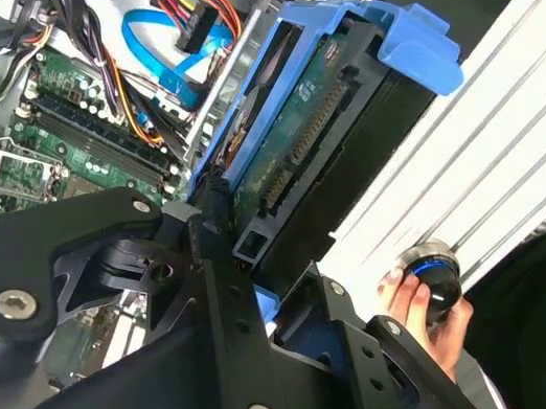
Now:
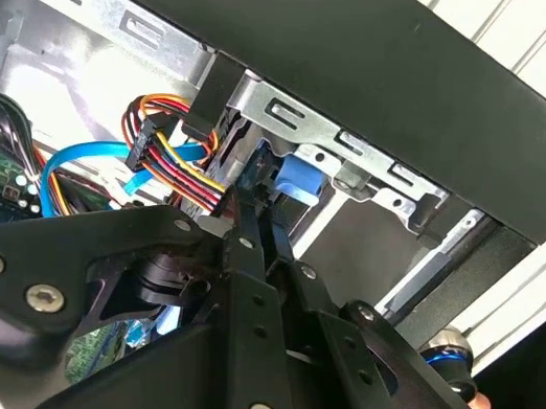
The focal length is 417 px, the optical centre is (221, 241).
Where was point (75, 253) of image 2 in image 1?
on the gripper
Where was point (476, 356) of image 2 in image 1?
[464, 272]
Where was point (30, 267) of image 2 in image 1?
on the gripper
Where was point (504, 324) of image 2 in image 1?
[487, 241]
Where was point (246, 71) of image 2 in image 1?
out of view
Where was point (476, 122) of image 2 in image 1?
out of view
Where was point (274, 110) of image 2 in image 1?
out of view
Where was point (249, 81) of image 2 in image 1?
out of view
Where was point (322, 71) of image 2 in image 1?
out of view
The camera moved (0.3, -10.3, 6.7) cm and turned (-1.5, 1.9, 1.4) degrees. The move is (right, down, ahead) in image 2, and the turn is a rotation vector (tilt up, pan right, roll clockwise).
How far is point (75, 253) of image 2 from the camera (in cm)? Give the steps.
Same point in image 1: it moves with the camera, so can't triangulate
Estimated depth: about 8.3 cm
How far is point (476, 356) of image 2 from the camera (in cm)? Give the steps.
Same point in image 1: (464, 272)
Lens distortion: small
With the camera's turn undone = (464, 272) rotated by (1.5, -1.9, -1.4) degrees = (446, 255)
Parallax in y = 255 - 356 = -101 px
Pixels from centre = 255 - 241 = 14 px
Depth = (focal length * move down - pixels from centre * move ahead) / parallax = (417 * (-10.3) - 14 * 6.7) / (-101) = (-4295.1 - 93.8) / (-101) = -4388.9 / (-101) = 43.5 cm
